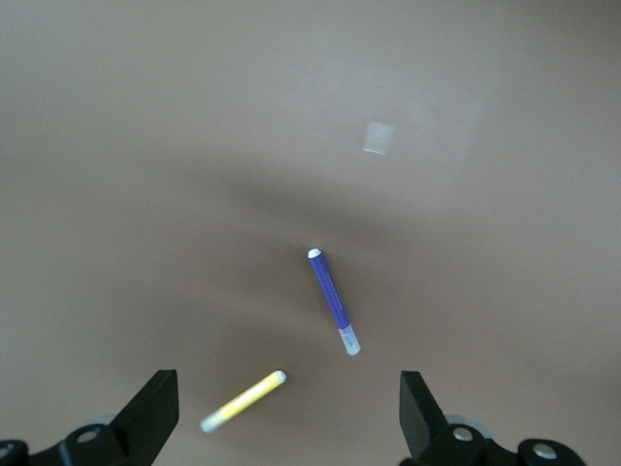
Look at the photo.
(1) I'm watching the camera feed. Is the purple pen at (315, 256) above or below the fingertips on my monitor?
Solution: Above.
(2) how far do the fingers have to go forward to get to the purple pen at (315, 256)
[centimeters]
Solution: 24.8 centimeters.
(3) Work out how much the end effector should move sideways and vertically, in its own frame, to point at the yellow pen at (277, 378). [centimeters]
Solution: 3.4 centimeters left, then 13.3 centimeters down.
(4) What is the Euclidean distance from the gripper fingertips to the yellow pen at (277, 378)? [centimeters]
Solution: 31.1 centimeters.
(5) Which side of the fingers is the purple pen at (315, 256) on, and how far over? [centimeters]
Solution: 1.2 centimeters right.
